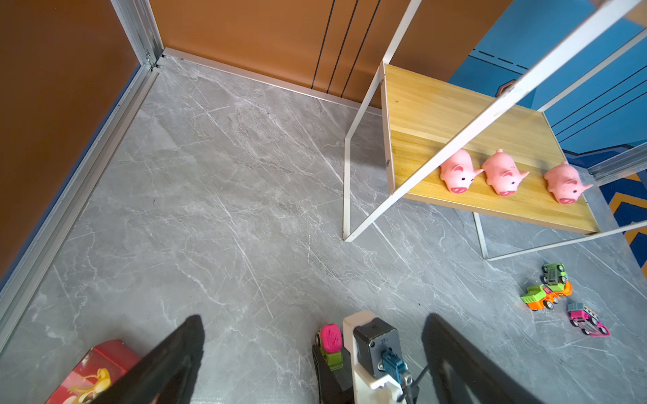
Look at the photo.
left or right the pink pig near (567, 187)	right
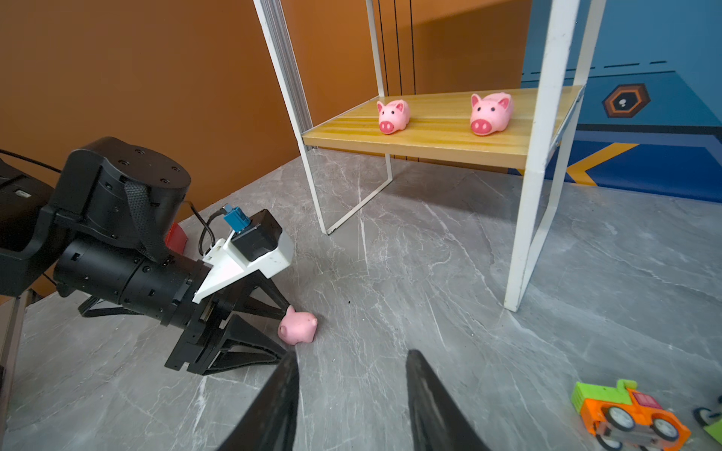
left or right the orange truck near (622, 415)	right
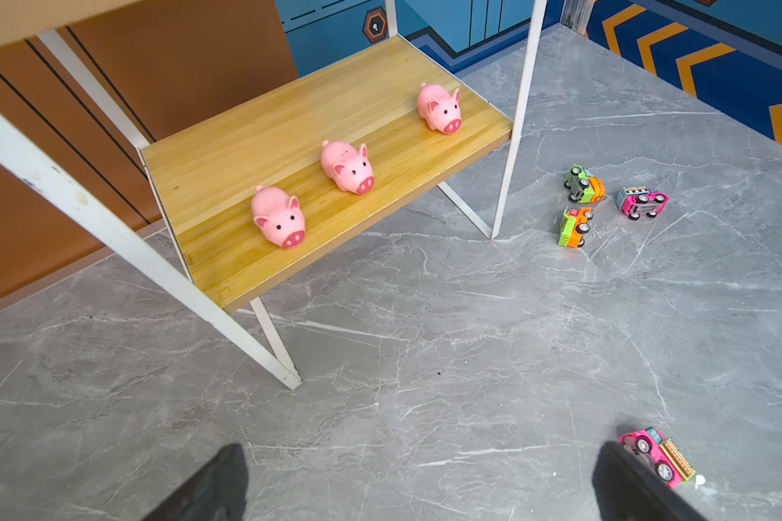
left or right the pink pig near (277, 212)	left
